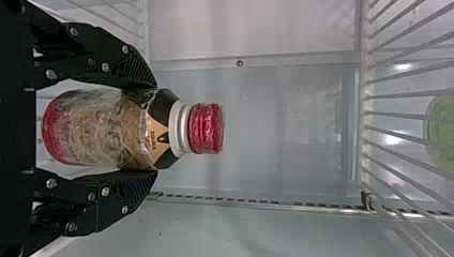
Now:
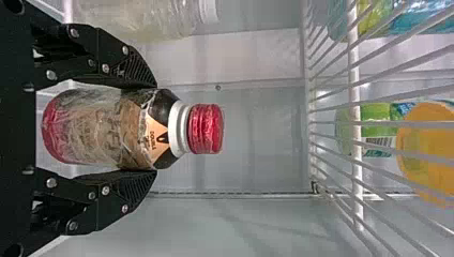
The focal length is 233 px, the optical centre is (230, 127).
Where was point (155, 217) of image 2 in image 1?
[152, 234]
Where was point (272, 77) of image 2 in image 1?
[313, 49]
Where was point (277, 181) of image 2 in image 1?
[313, 187]
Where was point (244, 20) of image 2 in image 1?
out of view
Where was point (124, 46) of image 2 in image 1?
on the gripper
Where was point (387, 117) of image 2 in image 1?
out of view
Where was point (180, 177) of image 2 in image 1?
[189, 174]
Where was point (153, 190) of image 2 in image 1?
[157, 190]
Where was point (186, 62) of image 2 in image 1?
[200, 29]
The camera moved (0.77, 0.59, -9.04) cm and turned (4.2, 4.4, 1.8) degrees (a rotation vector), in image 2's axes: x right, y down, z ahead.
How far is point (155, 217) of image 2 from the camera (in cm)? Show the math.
Same point in image 1: (152, 234)
Lens distortion: small
Corrected for the turn = (152, 234) rotated by (-4.2, -4.4, -1.8) degrees = (132, 262)
Shift in y = 262 - 217 = 45 px
Pixels from centre = 262 - 127 = 135 px
Depth = (focal length * move down - pixels from centre * move ahead) / shift = (233 * 0.59 - 135 * (-9.04)) / 45 = (137.47 - (-1220.4)) / 45 = 1357.87 / 45 = 30.2 cm
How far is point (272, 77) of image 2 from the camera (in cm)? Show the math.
Same point in image 1: (313, 49)
Lens distortion: small
Corrected for the turn = (313, 49) rotated by (-4.2, -4.4, -1.8) degrees = (290, 67)
Shift in x = 290 - 272 = 18 px
Pixels from centre = 290 - 230 = 60 px
Depth = (focal length * move right - pixels from centre * move ahead) / shift = (233 * 0.77 - 60 * (-9.04)) / 18 = (179.41 - (-542.4)) / 18 = 721.81 / 18 = 40.1 cm
